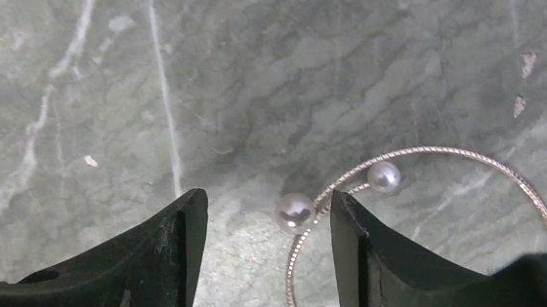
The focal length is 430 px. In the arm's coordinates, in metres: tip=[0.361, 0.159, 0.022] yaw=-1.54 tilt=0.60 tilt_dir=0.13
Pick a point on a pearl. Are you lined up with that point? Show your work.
Pearl: pixel (296, 211)
Going straight down, the gripper lands at: (273, 188)
Error right in the picture ~ 0.010 m
Error up in the picture ~ -0.008 m
Picture right, in the arm's axes = (cos(yaw), sin(yaw)) = (cos(-1.54), sin(-1.54)) = (0.031, -1.000)
Picture up, in the arm's axes = (-sin(yaw), cos(yaw)) = (1.000, 0.031)
Move = error right * picture right + error up * picture up = 0.010 * (0.031, -1.000) + (-0.008) * (1.000, 0.031) = (-0.008, -0.010) m
Goal = tip + move = (0.361, 0.159) + (-0.008, -0.010) = (0.353, 0.149) m
Length of the move = sqrt((-0.008)**2 + (-0.010)**2) = 0.013 m
Lined up (within 0.02 m)? 0.013 < 0.02, so yes
